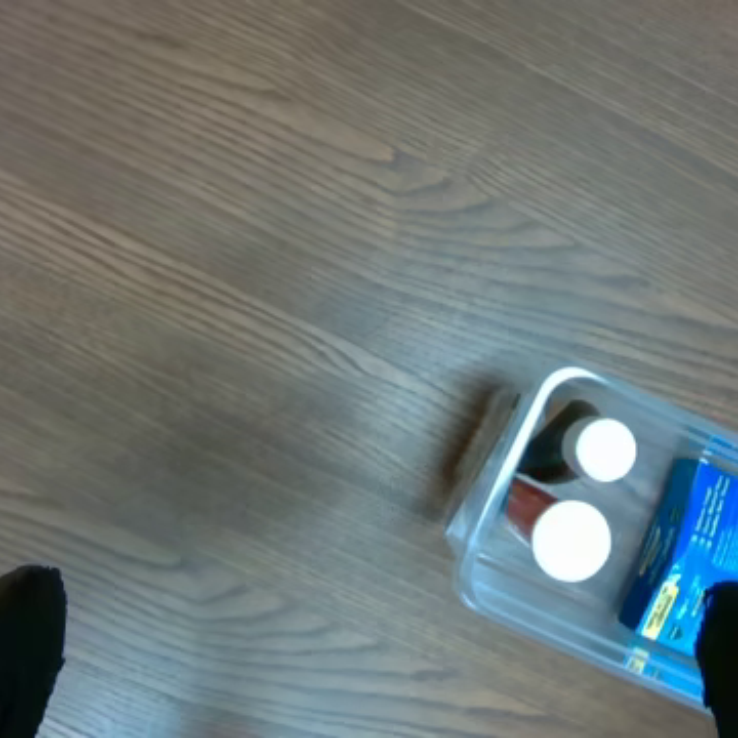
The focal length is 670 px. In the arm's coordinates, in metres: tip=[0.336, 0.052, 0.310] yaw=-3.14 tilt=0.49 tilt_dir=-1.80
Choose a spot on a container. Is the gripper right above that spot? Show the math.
Container: pixel (597, 642)
Spot straight below the gripper: (314, 436)
Error right in the picture ~ 0.179 m
Error up in the picture ~ -0.128 m
Picture right, in the arm's axes = (cos(yaw), sin(yaw)) = (cos(-3.14), sin(-3.14)) = (-1.000, -0.002)
Picture up, in the arm's axes = (-sin(yaw), cos(yaw)) = (0.002, -1.000)
Move = error right * picture right + error up * picture up = 0.179 * (-1.000, -0.002) + (-0.128) * (0.002, -1.000) = (-0.179, 0.128) m
New position = tip + move = (0.336, 0.052) + (-0.179, 0.128) = (0.157, 0.180) m
Length of the move = sqrt((-0.179)**2 + 0.128**2) = 0.220 m
Lined up (within 0.02 m)? 0.220 >= 0.02, so no
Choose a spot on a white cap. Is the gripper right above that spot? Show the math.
White cap: pixel (570, 531)
Spot straight below the gripper: (314, 436)
Error right in the picture ~ 0.105 m
Error up in the picture ~ -0.029 m
Picture right, in the arm's axes = (cos(yaw), sin(yaw)) = (cos(-3.14), sin(-3.14)) = (-1.000, -0.002)
Picture up, in the arm's axes = (-sin(yaw), cos(yaw)) = (0.002, -1.000)
Move = error right * picture right + error up * picture up = 0.105 * (-1.000, -0.002) + (-0.029) * (0.002, -1.000) = (-0.105, 0.029) m
New position = tip + move = (0.336, 0.052) + (-0.105, 0.029) = (0.231, 0.081) m
Length of the move = sqrt((-0.105)**2 + 0.029**2) = 0.109 m
Lined up (within 0.02 m)? 0.109 >= 0.02, so no
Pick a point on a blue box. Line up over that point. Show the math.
Blue box: pixel (726, 534)
Spot straight below the gripper: (314, 436)
Error right in the picture ~ 0.247 m
Error up in the picture ~ -0.055 m
Picture right, in the arm's axes = (cos(yaw), sin(yaw)) = (cos(-3.14), sin(-3.14)) = (-1.000, -0.002)
Picture up, in the arm's axes = (-sin(yaw), cos(yaw)) = (0.002, -1.000)
Move = error right * picture right + error up * picture up = 0.247 * (-1.000, -0.002) + (-0.055) * (0.002, -1.000) = (-0.247, 0.055) m
New position = tip + move = (0.336, 0.052) + (-0.247, 0.055) = (0.089, 0.107) m
Length of the move = sqrt((-0.247)**2 + 0.055**2) = 0.253 m
Already lined up (within 0.02 m)? 0.253 >= 0.02, so no
